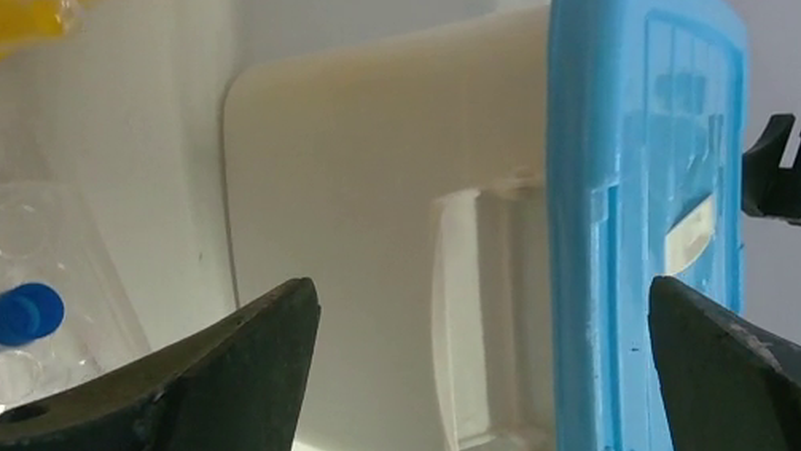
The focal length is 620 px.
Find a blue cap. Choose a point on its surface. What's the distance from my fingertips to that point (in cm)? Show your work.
Where the fingertips would meet: at (479, 287), depth ≈ 14.9 cm
Blue cap: at (24, 313), depth ≈ 13.4 cm
Ahead = object depth − fingertip depth = 13.4 − 14.9 = -1.5 cm
Right of the fingertips ≈ -9.9 cm
Down from the fingertips ≈ 0.4 cm
Straight-line distance = √(ahead² + right² + down²) = √((-1.5)² + (-9.9)² + 0.4²) = 10.0 cm
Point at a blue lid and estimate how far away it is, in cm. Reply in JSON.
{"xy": [647, 48], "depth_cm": 19.9}
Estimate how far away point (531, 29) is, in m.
0.197
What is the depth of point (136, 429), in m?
0.072
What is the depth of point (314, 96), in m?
0.243
